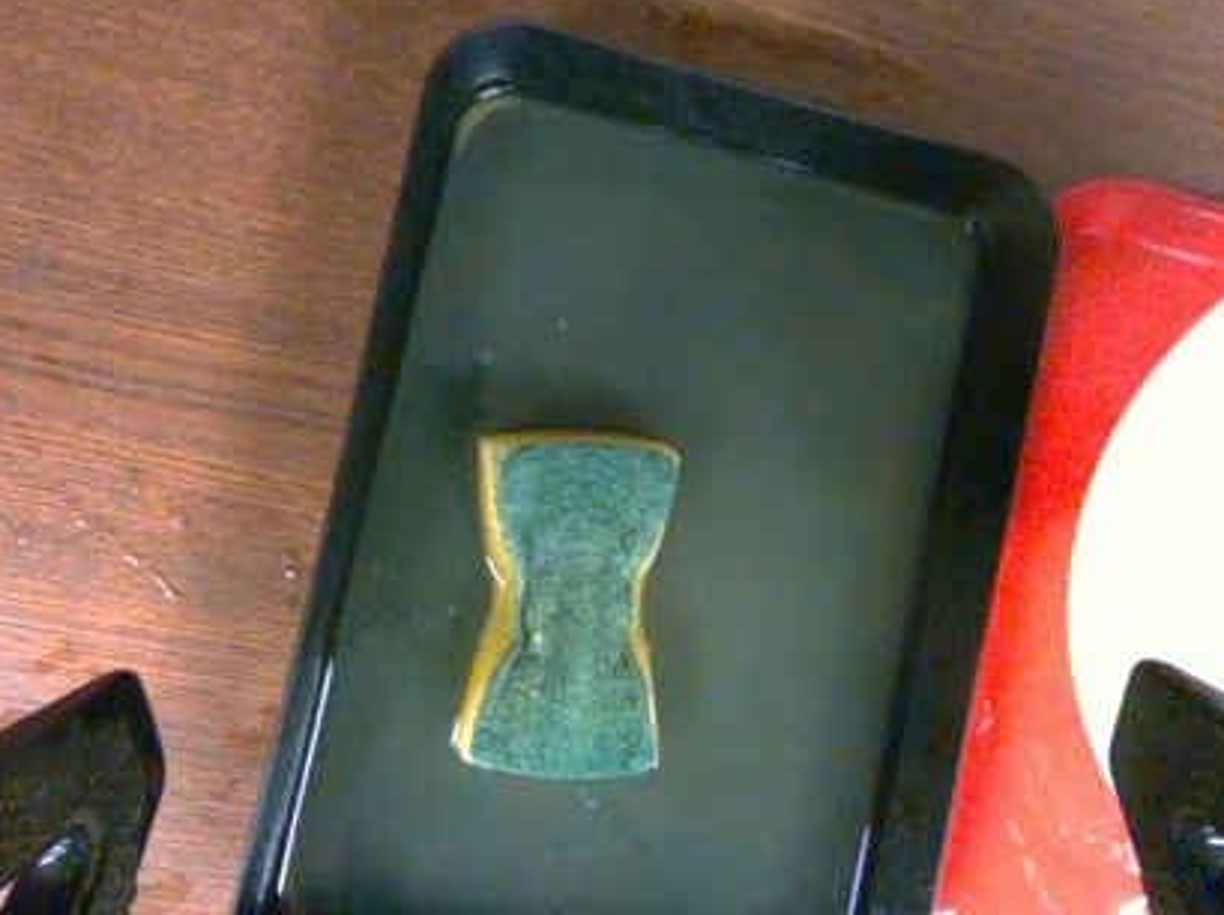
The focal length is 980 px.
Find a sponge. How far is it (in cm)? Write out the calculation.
Position in the image: (576, 485)
Edge pixels: (554, 778), (578, 435)
Span in the image = √((578 − 554)² + (778 − 435)²) = 344 px
Real span ≈ 9.6 cm
Depth = focal length × real span / span in the image = 980 × 9.6 / 344 = 27.3 cm
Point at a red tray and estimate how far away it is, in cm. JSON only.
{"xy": [1162, 246], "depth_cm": 33.7}
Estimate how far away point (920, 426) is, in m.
0.32
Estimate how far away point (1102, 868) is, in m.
0.32
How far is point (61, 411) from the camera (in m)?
0.27
